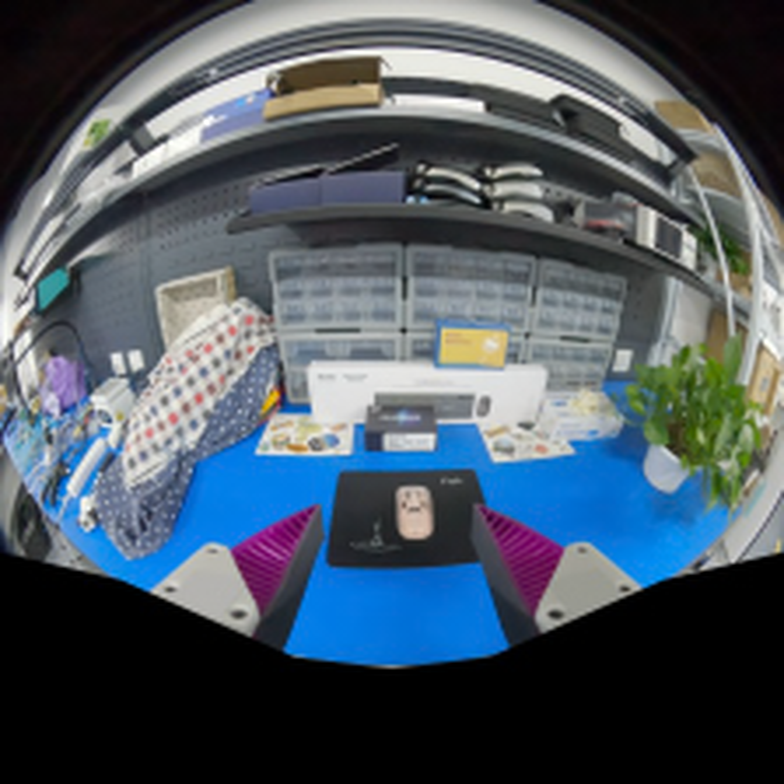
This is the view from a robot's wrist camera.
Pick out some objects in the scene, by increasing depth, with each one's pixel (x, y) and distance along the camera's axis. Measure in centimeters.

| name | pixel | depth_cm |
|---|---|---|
| dark blue box | [372, 187] | 43.8 |
| black mouse pad | [362, 533] | 44.6 |
| pink computer mouse | [414, 519] | 45.1 |
| dark blue box | [292, 194] | 45.2 |
| polka dot cloth | [204, 365] | 55.9 |
| yellow and blue box | [456, 341] | 60.8 |
| small black box | [390, 428] | 61.1 |
| sticker sheet | [509, 442] | 64.4 |
| sticker sheet | [299, 435] | 66.4 |
| woven basket | [180, 302] | 75.4 |

